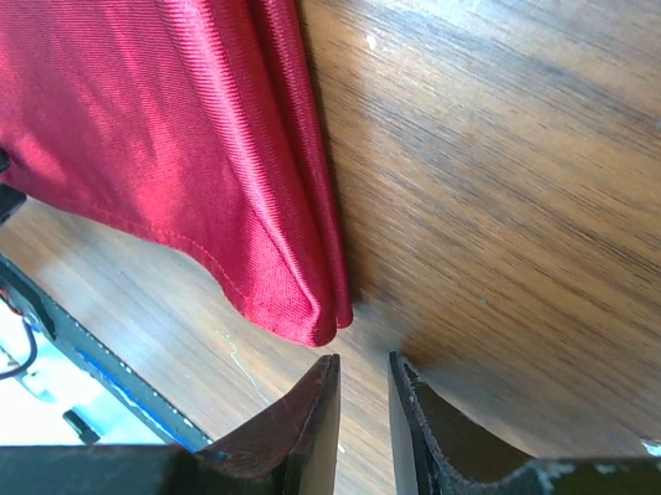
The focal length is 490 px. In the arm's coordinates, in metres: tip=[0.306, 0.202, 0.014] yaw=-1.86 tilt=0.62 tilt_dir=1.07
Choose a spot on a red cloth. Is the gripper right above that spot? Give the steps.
Red cloth: at (157, 118)
Going straight down, the gripper lands at: (375, 350)
Error right in the image: about -0.070 m
Error up in the image: about 0.061 m
Image right, in the arm's axes = (cos(yaw), sin(yaw)) = (cos(-1.86), sin(-1.86)) = (-0.285, -0.958)
Image up, in the arm's axes = (-sin(yaw), cos(yaw)) = (0.958, -0.285)
Move = error right * image right + error up * image up = -0.070 * (-0.285, -0.958) + 0.061 * (0.958, -0.285) = (0.078, 0.050) m
Target = tip + move = (0.306, 0.202) + (0.078, 0.050) = (0.384, 0.252) m
Distance to move = sqrt(0.078^2 + 0.050^2) = 0.093 m
Lined up (within 0.02 m)? 0.093 >= 0.02, so no
